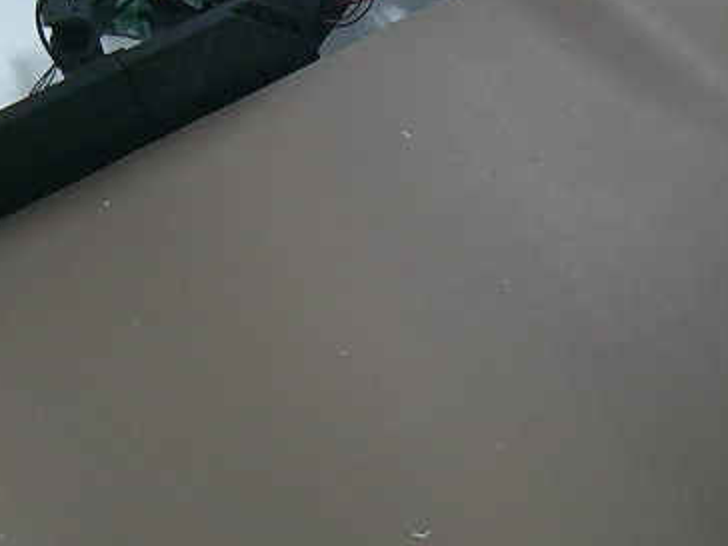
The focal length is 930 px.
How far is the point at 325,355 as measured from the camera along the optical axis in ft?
1.419

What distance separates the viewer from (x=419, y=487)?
0.393 m

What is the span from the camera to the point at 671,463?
388mm

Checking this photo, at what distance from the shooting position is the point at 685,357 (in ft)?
1.365

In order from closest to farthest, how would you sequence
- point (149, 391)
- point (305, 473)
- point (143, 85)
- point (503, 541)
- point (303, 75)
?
point (503, 541)
point (305, 473)
point (149, 391)
point (143, 85)
point (303, 75)

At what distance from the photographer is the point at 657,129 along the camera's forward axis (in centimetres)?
49.2

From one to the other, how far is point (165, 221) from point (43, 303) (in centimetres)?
7.2

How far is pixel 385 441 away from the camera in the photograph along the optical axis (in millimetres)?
406

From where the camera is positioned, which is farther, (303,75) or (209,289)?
(303,75)

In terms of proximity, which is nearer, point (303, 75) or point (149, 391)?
point (149, 391)

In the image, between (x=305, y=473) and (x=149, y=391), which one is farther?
(x=149, y=391)

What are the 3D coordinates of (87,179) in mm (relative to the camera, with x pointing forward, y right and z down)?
(505, -146, -49)

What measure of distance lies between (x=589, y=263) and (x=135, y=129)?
24.8cm

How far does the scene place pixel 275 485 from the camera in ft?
1.308

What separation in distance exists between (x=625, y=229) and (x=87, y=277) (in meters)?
0.267

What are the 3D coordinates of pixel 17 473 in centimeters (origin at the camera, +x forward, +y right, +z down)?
(41.3, -15.4, 8.9)

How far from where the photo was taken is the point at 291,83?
1.743 ft

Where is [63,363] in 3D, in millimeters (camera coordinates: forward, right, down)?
(442, -142, 43)

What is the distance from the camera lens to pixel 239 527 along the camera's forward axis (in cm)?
38.9

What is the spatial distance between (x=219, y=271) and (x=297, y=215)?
4.9cm

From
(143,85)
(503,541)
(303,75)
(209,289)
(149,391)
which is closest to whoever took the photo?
(503,541)

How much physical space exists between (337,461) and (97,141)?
21.8cm

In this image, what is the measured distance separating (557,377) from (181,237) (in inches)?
7.91
